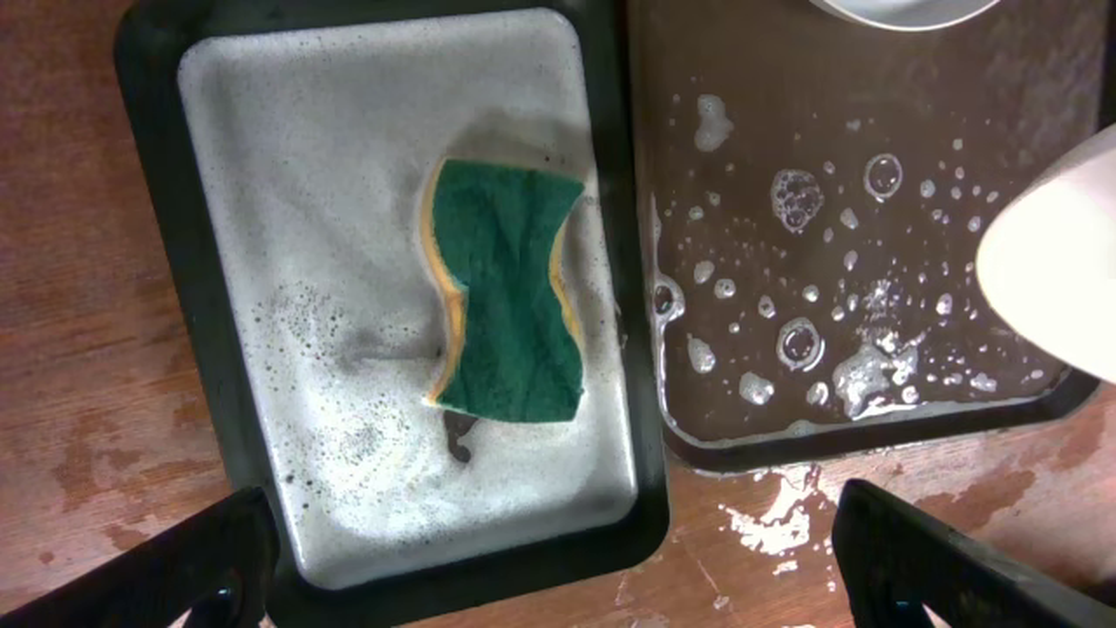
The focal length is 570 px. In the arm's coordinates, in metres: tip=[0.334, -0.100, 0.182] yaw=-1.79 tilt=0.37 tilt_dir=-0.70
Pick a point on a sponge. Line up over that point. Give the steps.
Sponge: pixel (506, 286)
Where the gripper would land: (493, 338)
Gap right in the picture ≈ 0.006 m
Gap up in the picture ≈ 0.025 m
Picture right, in the arm's axes = (cos(yaw), sin(yaw)) = (cos(-1.79), sin(-1.79)) = (-0.217, -0.976)
Picture up, in the arm's axes = (-sin(yaw), cos(yaw)) = (0.976, -0.217)
Move = gap right · picture right + gap up · picture up = 0.006 · (-0.217, -0.976) + 0.025 · (0.976, -0.217) = (0.023, -0.011) m
New position = tip + move = (0.334, -0.100) + (0.023, -0.011) = (0.357, -0.111) m
Distance to move = √(0.023² + (-0.011)²) = 0.025 m
Lined up before the move (within 0.02 m)? 0.025 ≥ 0.02, so no
